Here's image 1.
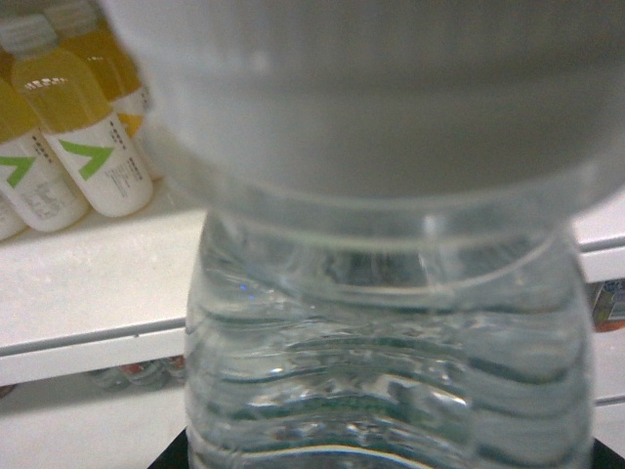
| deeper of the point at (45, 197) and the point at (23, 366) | point at (45, 197) |
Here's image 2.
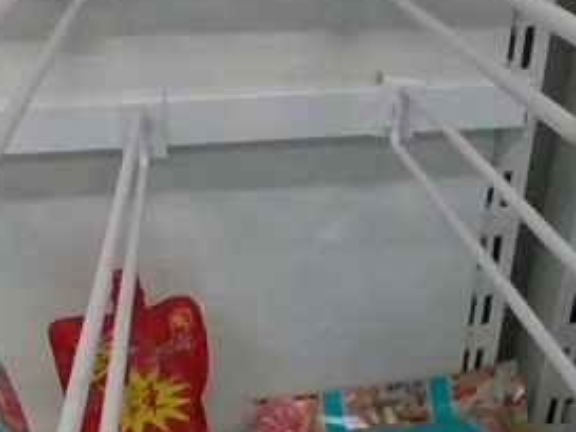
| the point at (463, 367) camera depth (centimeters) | 65 |
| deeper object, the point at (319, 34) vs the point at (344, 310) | point at (344, 310) |
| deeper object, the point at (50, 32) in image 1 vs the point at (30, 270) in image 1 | point at (30, 270) in image 1 |
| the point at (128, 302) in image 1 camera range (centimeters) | 32 |
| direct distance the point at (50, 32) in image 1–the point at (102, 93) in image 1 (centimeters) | 6 |
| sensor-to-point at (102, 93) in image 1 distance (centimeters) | 35 |
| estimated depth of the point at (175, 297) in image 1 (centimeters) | 31 |
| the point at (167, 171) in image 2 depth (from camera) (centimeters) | 52 |
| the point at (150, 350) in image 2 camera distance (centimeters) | 53 |
